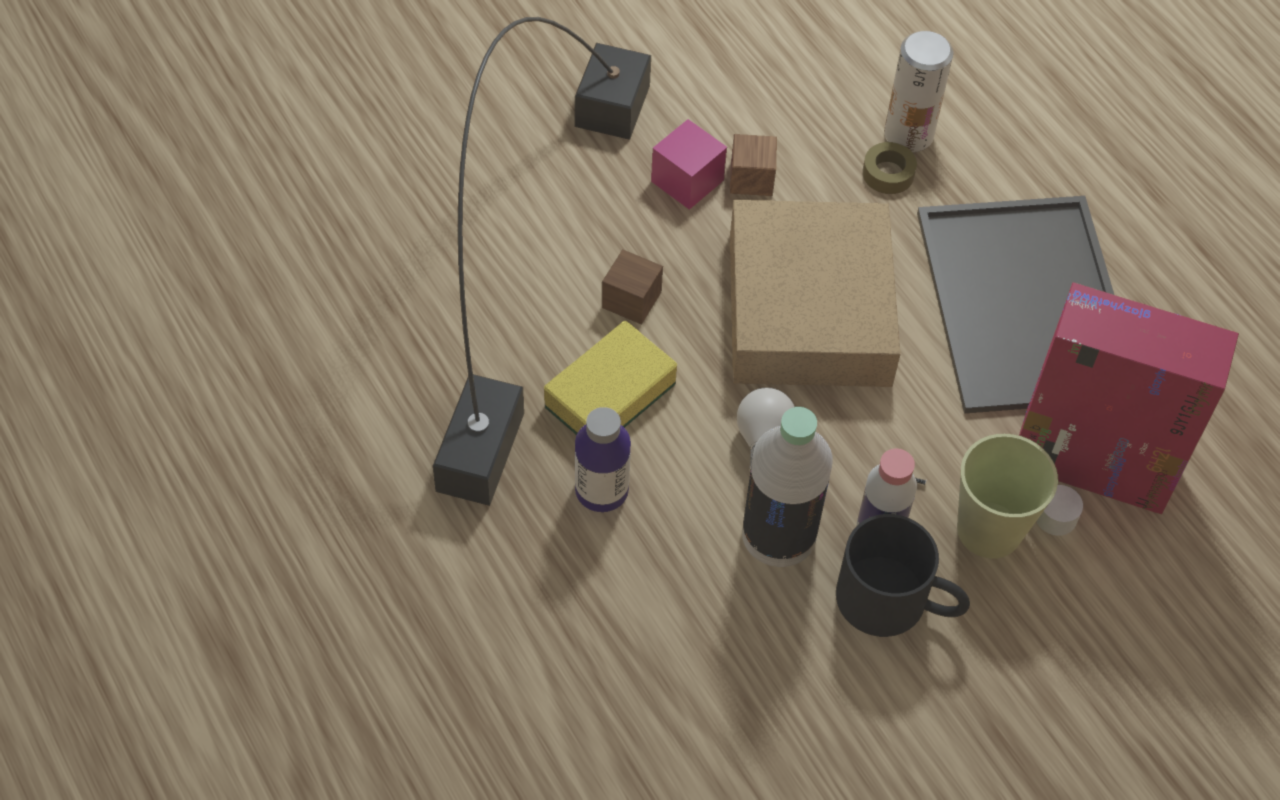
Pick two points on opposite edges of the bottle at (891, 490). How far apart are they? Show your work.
Real size ≈ 4.4 cm
Edge pixels: (866, 484), (914, 496)
Size in the image = √((914 − 866)² + (496 − 484)²) = 49 px
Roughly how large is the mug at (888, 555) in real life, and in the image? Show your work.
Real size ≈ 10.3 cm
Edge pixels: (877, 515), (910, 627)
Size in the image = √((910 − 877)² + (627 − 515)²) = 117 px
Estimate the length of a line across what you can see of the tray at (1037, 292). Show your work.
Real size ≈ 18.0 cm
Edge pixels: (941, 315), (1108, 276)
Size in the image = √((1108 − 941)² + (315 − 276)²) = 171 px
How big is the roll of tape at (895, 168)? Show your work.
Real size ≈ 5.2 cm
Edge pixels: (864, 162), (914, 173)
Size in the image = √((914 − 864)² + (173 − 162)²) = 51 px
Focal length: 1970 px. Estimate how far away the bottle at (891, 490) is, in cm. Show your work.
Distance = focal length × real size ÷ size in the image = 1970 × 4.4 ÷ 49 = 176.9 cm
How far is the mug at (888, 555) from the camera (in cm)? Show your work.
Distance = focal length × real size ÷ size in the image = 1970 × 10.3 ÷ 117 = 173.4 cm
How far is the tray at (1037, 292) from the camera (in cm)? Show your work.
Distance = focal length × real size ÷ size in the image = 1970 × 18.0 ÷ 171 = 207.4 cm
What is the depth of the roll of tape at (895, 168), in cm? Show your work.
Distance = focal length × real size ÷ size in the image = 1970 × 5.2 ÷ 51 = 200.9 cm
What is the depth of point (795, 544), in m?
1.763
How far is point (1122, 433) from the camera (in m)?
1.758
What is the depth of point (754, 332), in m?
1.867
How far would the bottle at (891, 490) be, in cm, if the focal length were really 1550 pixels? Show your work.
Distance = focal length × real size ÷ size in the image = 1550 × 4.4 ÷ 49 = 139.2 cm
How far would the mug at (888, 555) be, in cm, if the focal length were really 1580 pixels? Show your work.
Distance = focal length × real size ÷ size in the image = 1580 × 10.3 ÷ 117 = 139.1 cm
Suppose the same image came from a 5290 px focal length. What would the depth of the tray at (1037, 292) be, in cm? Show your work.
Distance = focal length × real size ÷ size in the image = 5290 × 18.0 ÷ 171 = 556.8 cm
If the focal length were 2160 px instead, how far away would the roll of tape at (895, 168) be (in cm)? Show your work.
Distance = focal length × real size ÷ size in the image = 2160 × 5.2 ÷ 51 = 220.2 cm
